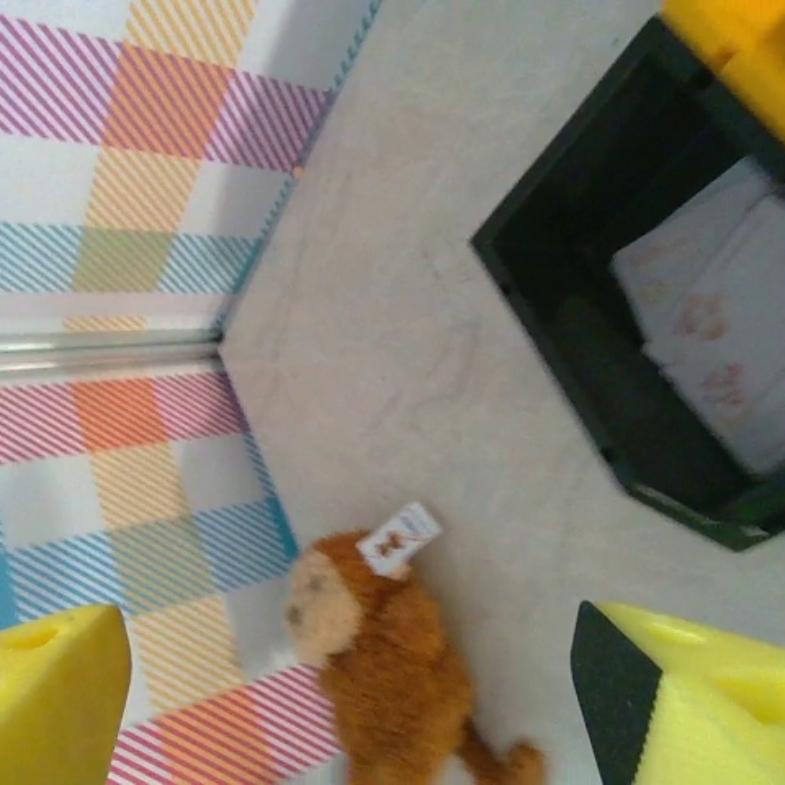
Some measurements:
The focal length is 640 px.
Q1. In the wrist cam, what up/down offset separates the end effector's pointing axis from the black bin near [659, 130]?
A1. 53 millimeters up

Q2. Please report the left/right offset of the black bin from the gripper.
A2. 137 millimeters to the right

Q3. How far must you still advance to be level with the black bin?
A3. 234 millimeters

